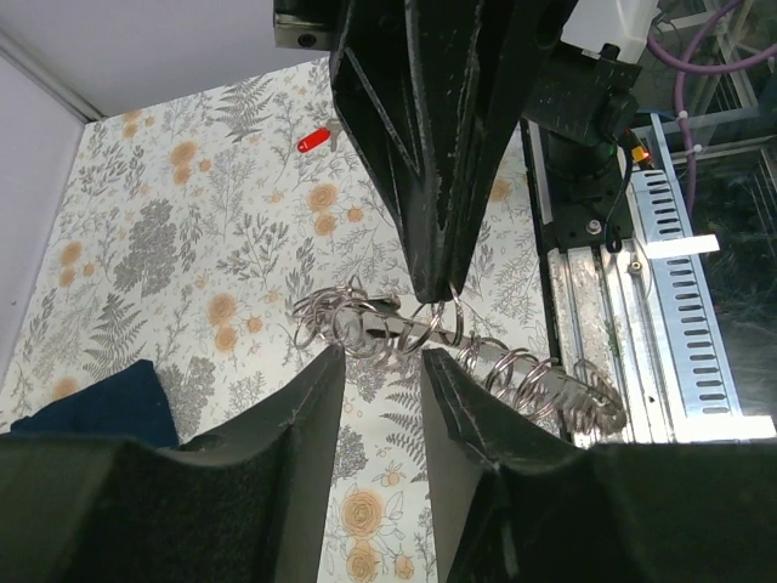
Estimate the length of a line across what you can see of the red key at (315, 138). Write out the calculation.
True size ≈ 4.5 cm
Edge pixels: (299, 148), (328, 131)
Apparent size = √((328 − 299)² + (148 − 131)²) = 34 px
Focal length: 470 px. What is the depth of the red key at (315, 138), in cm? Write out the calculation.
Depth = focal length × true size ÷ apparent size = 470 × 4.5 ÷ 34 = 62.2 cm
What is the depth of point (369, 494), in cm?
43.4
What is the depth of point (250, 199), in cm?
61.8
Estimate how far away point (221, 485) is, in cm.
4.5
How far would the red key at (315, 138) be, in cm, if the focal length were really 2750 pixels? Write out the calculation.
Depth = focal length × true size ÷ apparent size = 2750 × 4.5 ÷ 34 = 364.0 cm
